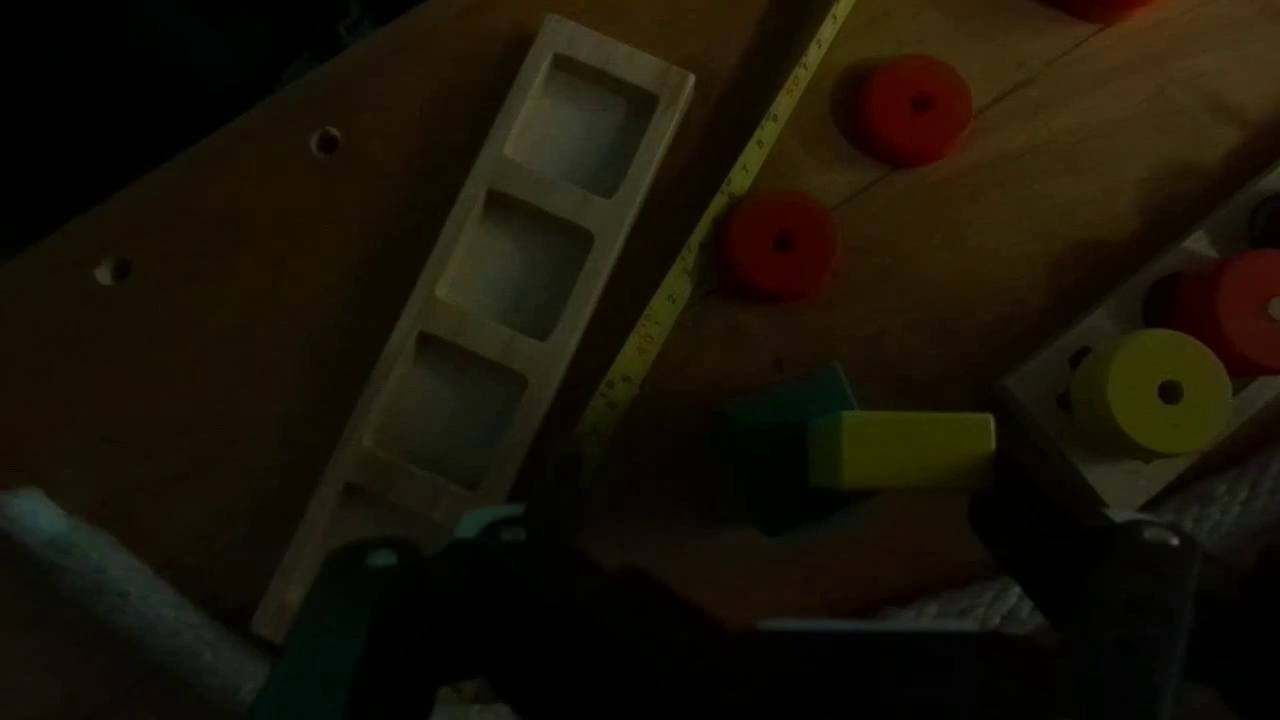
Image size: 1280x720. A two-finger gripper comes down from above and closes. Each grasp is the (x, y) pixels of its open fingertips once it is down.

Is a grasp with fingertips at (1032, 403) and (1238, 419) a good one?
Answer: Yes

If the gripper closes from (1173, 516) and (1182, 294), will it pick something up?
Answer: No

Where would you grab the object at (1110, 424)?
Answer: [[1111, 304], [1156, 494]]

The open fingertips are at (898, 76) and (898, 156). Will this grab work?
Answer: No

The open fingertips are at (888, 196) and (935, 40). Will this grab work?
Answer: Yes

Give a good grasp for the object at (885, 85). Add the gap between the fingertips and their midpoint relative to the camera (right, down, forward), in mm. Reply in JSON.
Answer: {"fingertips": [[838, 67], [977, 167]], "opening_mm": 58, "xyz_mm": [90, -84, 251]}

